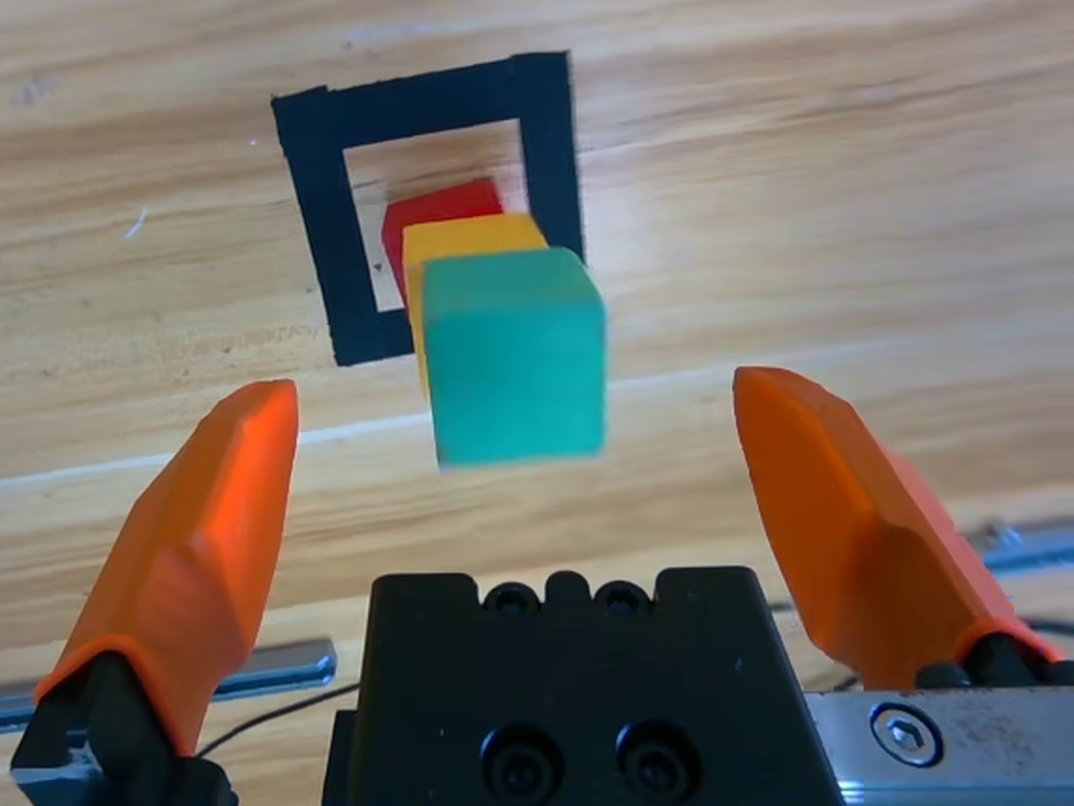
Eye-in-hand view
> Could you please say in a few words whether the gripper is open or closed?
It is open.
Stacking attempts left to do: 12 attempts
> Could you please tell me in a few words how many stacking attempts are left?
12 attempts
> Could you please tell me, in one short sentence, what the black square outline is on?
The black square outline is on the wooden surface.
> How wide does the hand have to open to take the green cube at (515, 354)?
3.9cm
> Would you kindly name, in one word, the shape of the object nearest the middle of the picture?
Cube
